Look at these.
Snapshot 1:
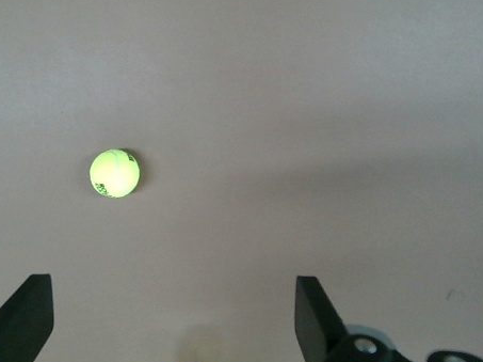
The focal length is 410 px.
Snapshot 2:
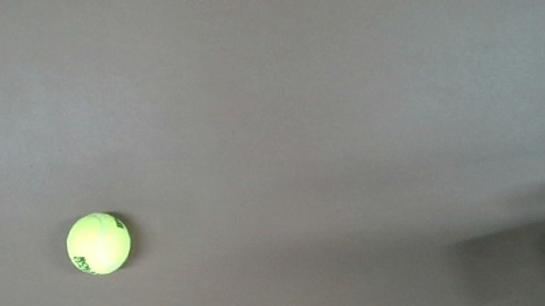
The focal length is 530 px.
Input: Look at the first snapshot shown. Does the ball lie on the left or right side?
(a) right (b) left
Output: b
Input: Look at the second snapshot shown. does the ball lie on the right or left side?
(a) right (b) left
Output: b
